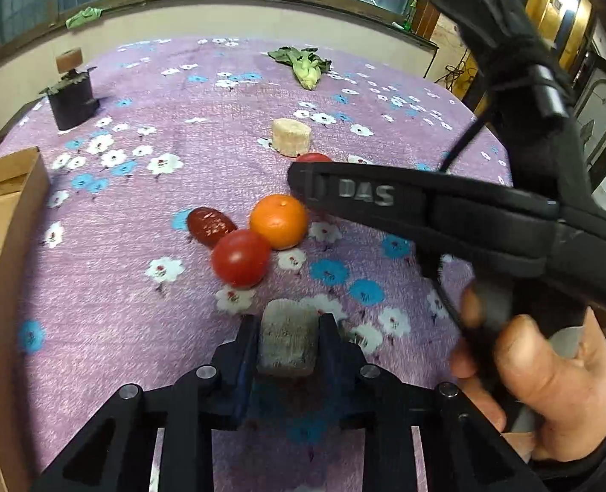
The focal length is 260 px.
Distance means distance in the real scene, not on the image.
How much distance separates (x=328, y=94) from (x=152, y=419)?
0.371 metres

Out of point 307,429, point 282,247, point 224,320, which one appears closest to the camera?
point 307,429

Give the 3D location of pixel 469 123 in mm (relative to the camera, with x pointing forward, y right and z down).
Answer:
(443, 367, -269)

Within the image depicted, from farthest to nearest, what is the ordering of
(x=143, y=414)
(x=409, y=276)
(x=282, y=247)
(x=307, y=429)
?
(x=409, y=276) → (x=282, y=247) → (x=307, y=429) → (x=143, y=414)

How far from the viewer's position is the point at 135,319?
0.113m

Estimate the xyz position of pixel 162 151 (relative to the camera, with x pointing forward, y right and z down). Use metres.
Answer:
(0.184, -0.114, -0.079)

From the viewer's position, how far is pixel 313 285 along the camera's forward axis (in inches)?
5.89

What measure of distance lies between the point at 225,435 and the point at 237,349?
0.050 meters

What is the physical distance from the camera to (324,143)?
0.764 ft

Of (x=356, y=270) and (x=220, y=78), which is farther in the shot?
(x=220, y=78)

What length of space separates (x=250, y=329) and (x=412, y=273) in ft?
0.393

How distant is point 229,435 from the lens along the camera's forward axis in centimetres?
9.4

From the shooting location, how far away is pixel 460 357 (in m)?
0.092

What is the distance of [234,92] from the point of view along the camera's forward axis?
0.265 metres

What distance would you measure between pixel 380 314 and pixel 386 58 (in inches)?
54.48

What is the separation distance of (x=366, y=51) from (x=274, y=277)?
4.407 ft

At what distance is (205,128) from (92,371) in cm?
21.2

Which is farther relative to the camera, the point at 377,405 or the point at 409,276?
the point at 409,276

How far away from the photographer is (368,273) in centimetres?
16.2

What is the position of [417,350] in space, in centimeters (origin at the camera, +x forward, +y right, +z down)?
(13.9, 7.0, 6.2)

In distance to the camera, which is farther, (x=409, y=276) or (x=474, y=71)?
(x=474, y=71)

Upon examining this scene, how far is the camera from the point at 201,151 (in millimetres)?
193

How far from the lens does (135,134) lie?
193 millimetres
